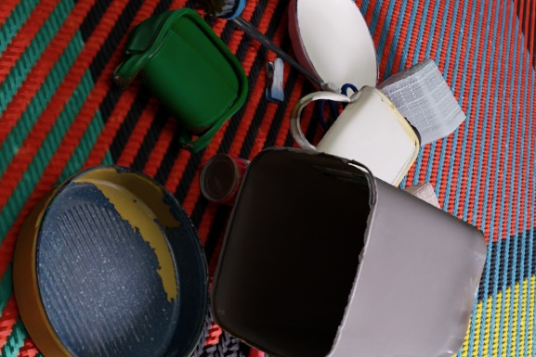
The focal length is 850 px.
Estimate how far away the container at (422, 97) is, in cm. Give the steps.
Opposite edges: (404, 70), (443, 137)
Physical size across the view ≈ 12.0 cm
Size in the image = √((443 − 404)² + (137 − 70)²) = 78 px
Depth = focal length × physical size / size in the image = 850 × 12.0 / 78 = 130.8 cm
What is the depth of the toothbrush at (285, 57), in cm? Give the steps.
Opposite edges: (235, 18), (327, 90)
Physical size across the view ≈ 14.6 cm
Size in the image = √((327 − 235)² + (90 − 18)²) = 117 px
Depth = focal length × physical size / size in the image = 850 × 14.6 / 117 = 106.1 cm
